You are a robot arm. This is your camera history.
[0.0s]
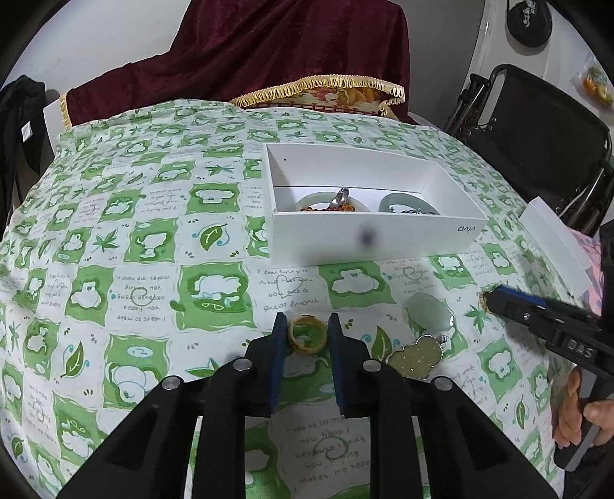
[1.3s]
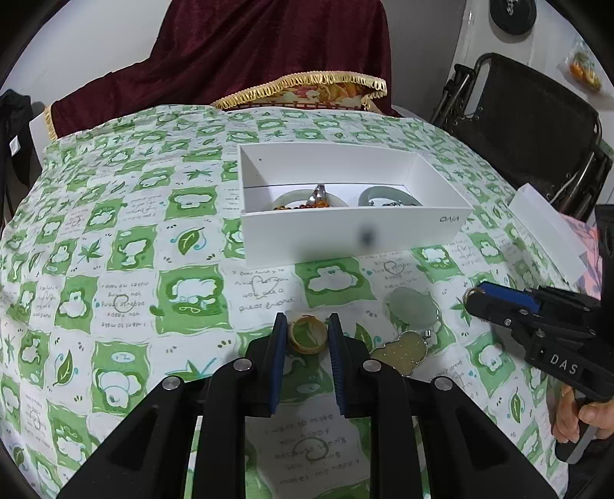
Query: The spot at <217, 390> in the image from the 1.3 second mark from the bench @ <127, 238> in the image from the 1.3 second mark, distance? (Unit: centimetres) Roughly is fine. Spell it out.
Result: fifteen centimetres
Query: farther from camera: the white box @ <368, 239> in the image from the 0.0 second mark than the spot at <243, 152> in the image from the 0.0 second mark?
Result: no
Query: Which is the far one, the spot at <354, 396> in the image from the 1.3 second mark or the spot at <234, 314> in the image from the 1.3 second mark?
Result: the spot at <234, 314> in the image from the 1.3 second mark
